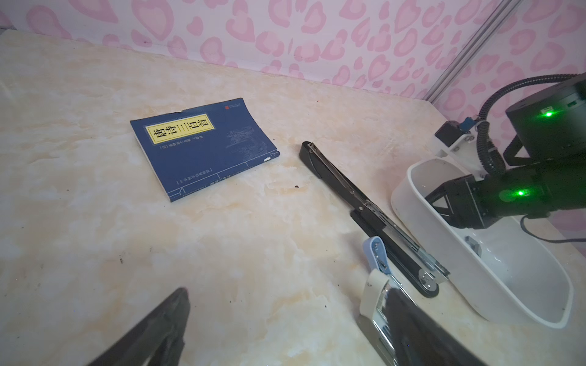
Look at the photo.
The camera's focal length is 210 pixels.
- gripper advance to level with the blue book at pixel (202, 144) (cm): 24.6
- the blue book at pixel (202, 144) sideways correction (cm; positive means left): 12.3
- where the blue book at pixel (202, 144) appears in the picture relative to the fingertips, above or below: above
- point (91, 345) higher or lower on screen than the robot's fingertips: lower
